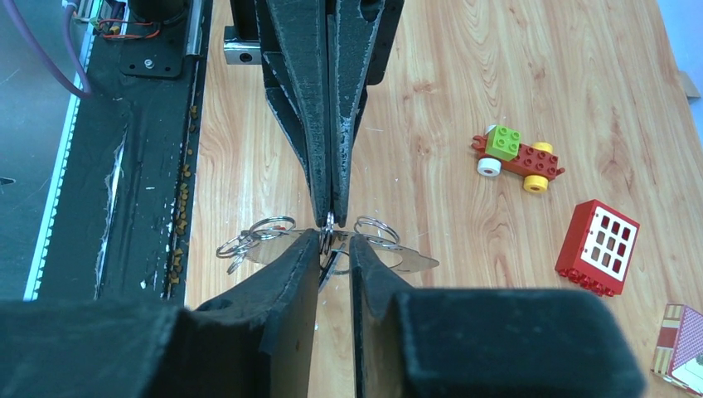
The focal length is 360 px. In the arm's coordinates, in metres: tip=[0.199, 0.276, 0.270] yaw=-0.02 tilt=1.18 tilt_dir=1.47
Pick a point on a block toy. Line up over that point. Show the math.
Block toy: at (601, 234)
Going straight down, the gripper lands at: (302, 281)
Gap right in the image ≈ 0.349 m
Gap up in the image ≈ 0.054 m
Image right, in the arm's axes = (cos(yaw), sin(yaw)) = (cos(-0.02), sin(-0.02)) = (1.000, -0.020)
Image up, in the arm's axes = (-sin(yaw), cos(yaw)) = (0.020, 1.000)
Move = gap right × image right + gap up × image up = 0.349 × (1.000, -0.020) + 0.054 × (0.020, 1.000) = (0.350, 0.047) m
Target = tip + move = (0.199, 0.276) + (0.350, 0.047) = (0.549, 0.323) m
Distance to move = √(0.350² + 0.047²) = 0.353 m
Lined up before moving (within 0.02 m)? 0.353 ≥ 0.02, so no
